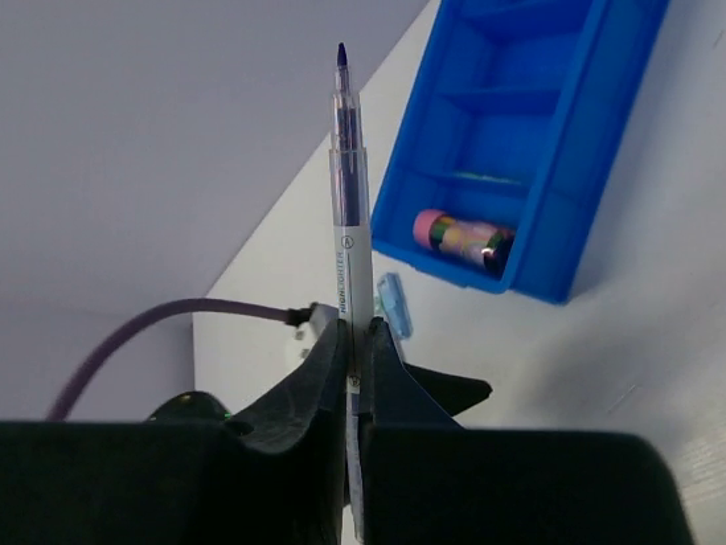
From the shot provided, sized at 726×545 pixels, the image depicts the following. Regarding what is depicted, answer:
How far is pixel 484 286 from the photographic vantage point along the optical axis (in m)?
0.401

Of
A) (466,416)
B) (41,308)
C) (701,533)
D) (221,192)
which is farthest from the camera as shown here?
(41,308)

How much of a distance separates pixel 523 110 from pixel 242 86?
16.37 inches

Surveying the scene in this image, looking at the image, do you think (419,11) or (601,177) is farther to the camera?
(419,11)

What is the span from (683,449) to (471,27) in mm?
431

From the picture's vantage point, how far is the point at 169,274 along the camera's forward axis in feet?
3.355

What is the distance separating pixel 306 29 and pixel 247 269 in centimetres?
43.2

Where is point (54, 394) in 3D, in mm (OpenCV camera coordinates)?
(-555, 220, 945)

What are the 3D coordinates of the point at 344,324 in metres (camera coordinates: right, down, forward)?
(-0.005, 0.014, 0.138)

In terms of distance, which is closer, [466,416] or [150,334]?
[466,416]

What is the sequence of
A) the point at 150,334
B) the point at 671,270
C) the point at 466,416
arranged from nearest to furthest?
the point at 671,270
the point at 466,416
the point at 150,334

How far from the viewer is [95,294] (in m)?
1.023

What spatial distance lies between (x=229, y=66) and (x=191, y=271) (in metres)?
0.459

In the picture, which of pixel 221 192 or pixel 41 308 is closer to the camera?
pixel 221 192

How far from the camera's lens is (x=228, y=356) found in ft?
3.072

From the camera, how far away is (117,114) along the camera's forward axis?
721mm

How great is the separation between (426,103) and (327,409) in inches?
19.16

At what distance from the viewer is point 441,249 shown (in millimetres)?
500

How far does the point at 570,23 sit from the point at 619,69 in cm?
9.4

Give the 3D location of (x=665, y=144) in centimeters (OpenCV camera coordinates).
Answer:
(23.5, -9.9, 39.1)

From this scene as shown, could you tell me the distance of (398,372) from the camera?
0.342 feet

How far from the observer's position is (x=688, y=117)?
15.04 inches

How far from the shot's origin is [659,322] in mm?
369
